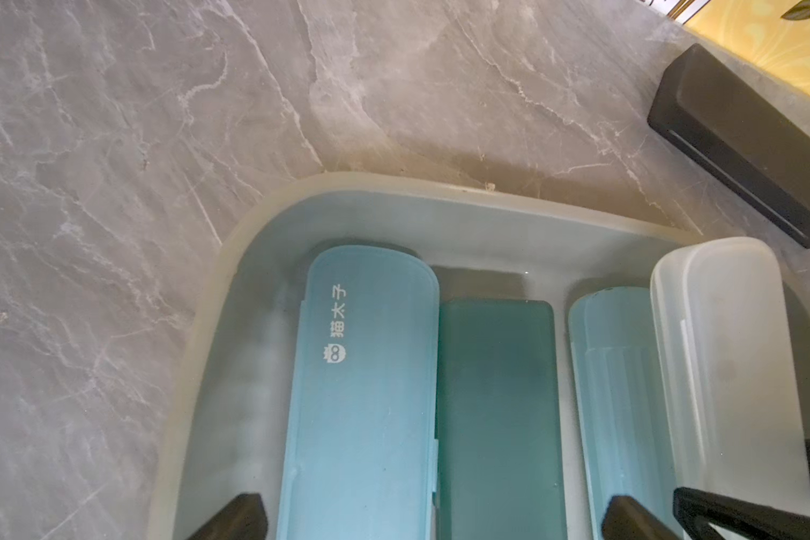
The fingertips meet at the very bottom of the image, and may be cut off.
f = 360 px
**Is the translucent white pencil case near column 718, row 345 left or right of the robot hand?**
Right.

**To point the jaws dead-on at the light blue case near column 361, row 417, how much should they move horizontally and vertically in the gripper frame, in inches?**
Left by 1.3 in, down by 1.5 in.

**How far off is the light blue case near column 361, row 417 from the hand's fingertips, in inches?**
3.7 in.

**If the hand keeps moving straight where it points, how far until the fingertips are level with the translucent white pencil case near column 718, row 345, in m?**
0.090 m.

